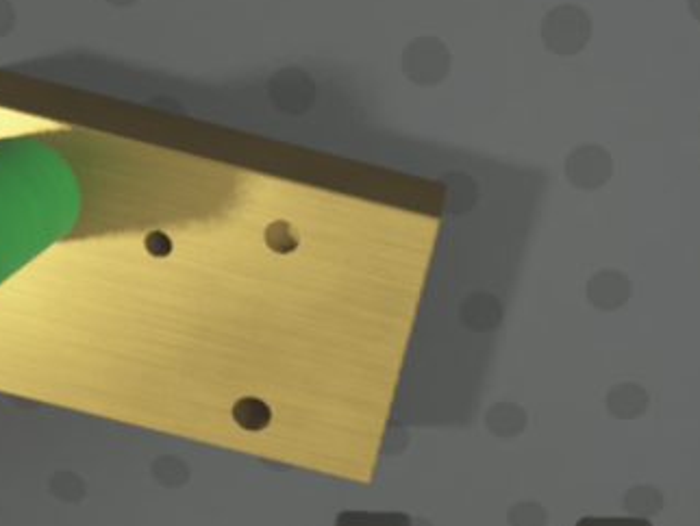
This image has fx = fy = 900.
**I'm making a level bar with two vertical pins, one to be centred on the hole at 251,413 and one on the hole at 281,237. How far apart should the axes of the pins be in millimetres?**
~44mm

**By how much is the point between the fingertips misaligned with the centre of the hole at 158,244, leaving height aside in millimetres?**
~73mm

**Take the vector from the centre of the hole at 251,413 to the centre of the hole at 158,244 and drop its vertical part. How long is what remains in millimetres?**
~44mm

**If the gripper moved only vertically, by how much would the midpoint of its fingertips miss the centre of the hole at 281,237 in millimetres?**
~48mm

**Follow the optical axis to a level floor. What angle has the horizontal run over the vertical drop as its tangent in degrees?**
~23 deg

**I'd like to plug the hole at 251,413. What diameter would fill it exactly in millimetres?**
~9mm

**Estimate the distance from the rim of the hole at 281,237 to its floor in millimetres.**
~5mm

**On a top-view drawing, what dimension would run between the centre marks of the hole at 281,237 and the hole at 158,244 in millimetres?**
~27mm

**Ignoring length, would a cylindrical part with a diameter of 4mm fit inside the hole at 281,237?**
yes

